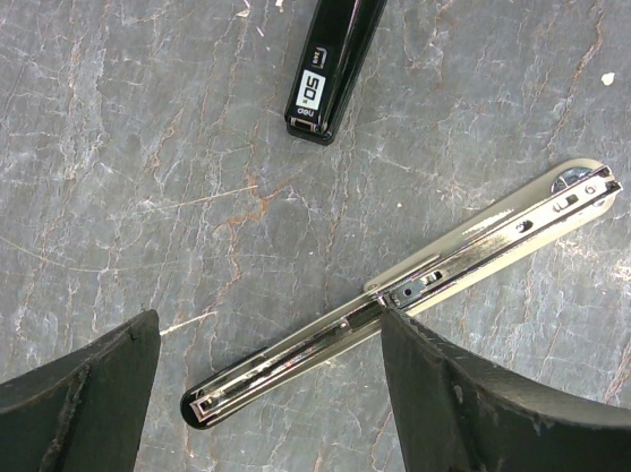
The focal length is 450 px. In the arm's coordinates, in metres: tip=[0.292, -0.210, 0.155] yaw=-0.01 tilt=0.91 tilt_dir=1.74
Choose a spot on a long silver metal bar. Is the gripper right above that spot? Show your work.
Long silver metal bar: at (579, 189)
Spot straight below the gripper: (320, 297)
Error right in the picture: about 0.142 m
Error up in the picture: about 0.059 m
Picture right, in the arm's axes = (cos(yaw), sin(yaw)) = (cos(-0.01), sin(-0.01)) = (1.000, -0.010)
Picture up, in the arm's axes = (-sin(yaw), cos(yaw)) = (0.010, 1.000)
Move = error right * picture right + error up * picture up = 0.142 * (1.000, -0.010) + 0.059 * (0.010, 1.000) = (0.143, 0.058) m
New position = tip + move = (0.292, -0.210) + (0.143, 0.058) = (0.435, -0.152) m
Length of the move = sqrt(0.143^2 + 0.058^2) = 0.154 m
Lined up (within 0.02 m)? 0.154 >= 0.02, so no
